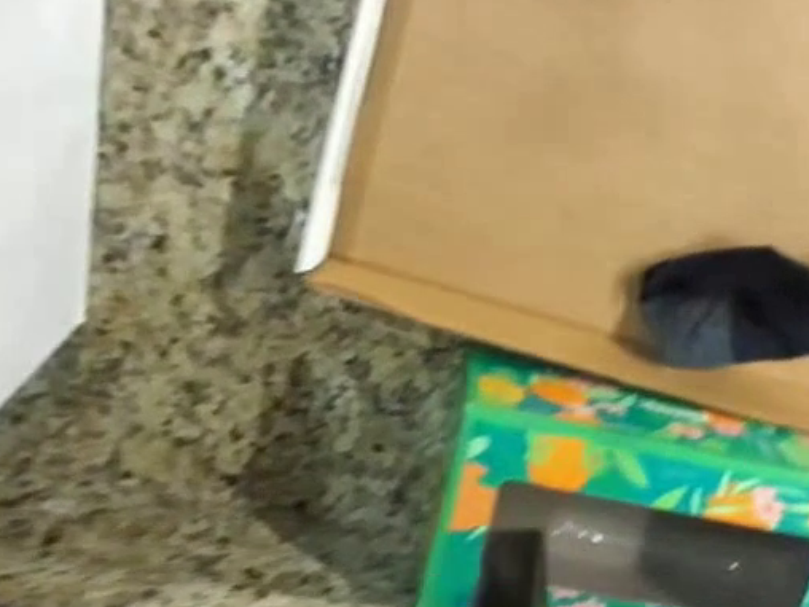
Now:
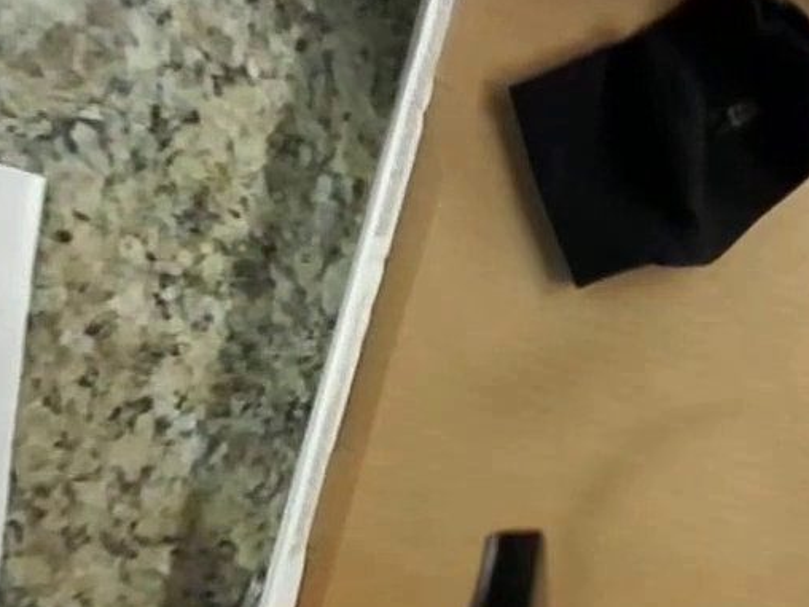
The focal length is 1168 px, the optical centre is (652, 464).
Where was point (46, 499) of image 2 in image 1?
[128, 135]
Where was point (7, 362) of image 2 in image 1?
[91, 13]
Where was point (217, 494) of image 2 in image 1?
[267, 135]
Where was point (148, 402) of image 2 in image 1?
[208, 53]
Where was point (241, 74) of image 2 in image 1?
out of view
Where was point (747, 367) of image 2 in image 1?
[703, 36]
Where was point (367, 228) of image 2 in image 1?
out of view
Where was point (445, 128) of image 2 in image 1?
out of view
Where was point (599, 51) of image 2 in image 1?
out of view
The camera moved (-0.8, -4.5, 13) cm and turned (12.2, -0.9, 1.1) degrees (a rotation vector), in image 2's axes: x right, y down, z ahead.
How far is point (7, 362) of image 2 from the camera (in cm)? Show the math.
In image 1: (91, 13)
Lens distortion: small
With the camera's turn undone = (91, 13) rotated by (-12.2, 0.9, -1.1) degrees = (138, 293)
Parallax in x = 138 - 7 = 131 px
Pixels from centre = 138 - 652 = -514 px
Depth = (focal length * move right - pixels from centre * move ahead) / parallax = (1168 * (-0.8) - (-514) * 13) / 131 = (-934.4 - (-6682)) / 131 = 5747.6 / 131 = 43.9 cm
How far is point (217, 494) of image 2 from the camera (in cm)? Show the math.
In image 1: (267, 135)
Lens distortion: small
With the camera's turn undone = (267, 135) rotated by (-12.2, 0.9, -1.1) degrees = (297, 400)
Parallax in y = 400 - 494 = -94 px
Pixels from centre = 400 - 464 = -64 px
Depth = (focal length * move down - pixels from centre * move ahead) / parallax = (1168 * (-4.5) - (-64) * 13) / (-94) = (-5256 - (-832)) / (-94) = -4424 / (-94) = 47.1 cm
